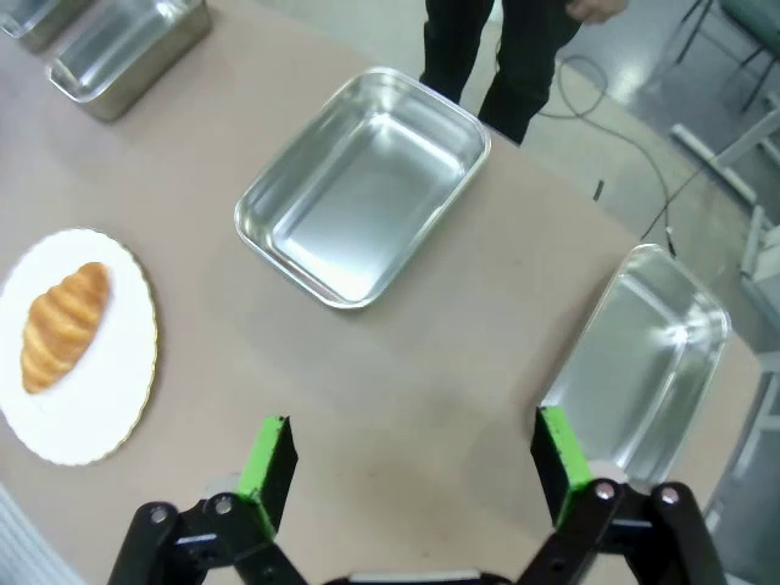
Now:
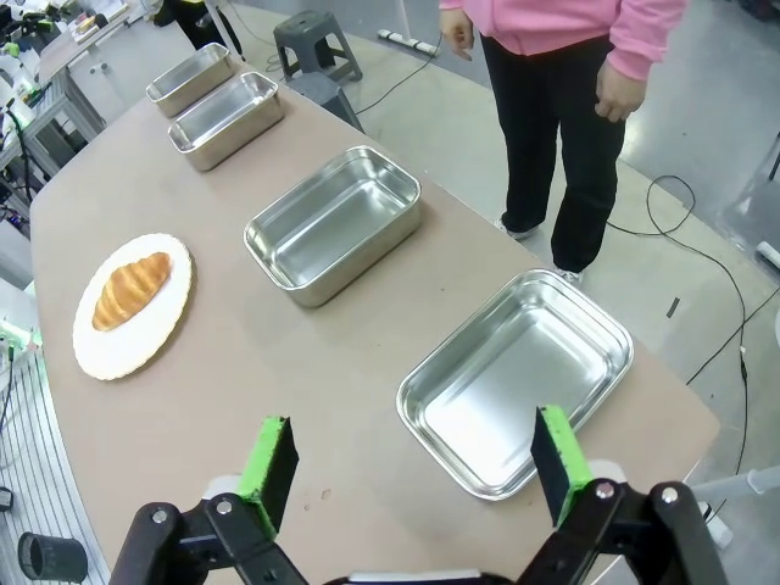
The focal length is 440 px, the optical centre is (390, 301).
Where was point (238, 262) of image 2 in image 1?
[212, 255]
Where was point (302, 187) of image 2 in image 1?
[303, 136]
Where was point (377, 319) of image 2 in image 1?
[448, 313]
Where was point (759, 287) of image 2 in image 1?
[678, 168]
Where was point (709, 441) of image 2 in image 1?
[758, 384]
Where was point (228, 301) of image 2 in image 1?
[219, 318]
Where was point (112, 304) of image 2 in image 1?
[47, 359]
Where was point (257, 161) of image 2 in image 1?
[190, 95]
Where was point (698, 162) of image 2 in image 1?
[607, 43]
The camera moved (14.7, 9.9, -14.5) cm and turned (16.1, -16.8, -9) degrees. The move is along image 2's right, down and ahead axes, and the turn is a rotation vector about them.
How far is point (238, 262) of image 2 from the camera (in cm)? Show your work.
Same point in image 1: (212, 255)
Lens distortion: too large to triangulate
Estimated depth ≈ 52.8 cm
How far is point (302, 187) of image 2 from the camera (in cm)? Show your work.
Same point in image 1: (303, 136)
Lens distortion: too large to triangulate
Estimated depth ≈ 49.5 cm
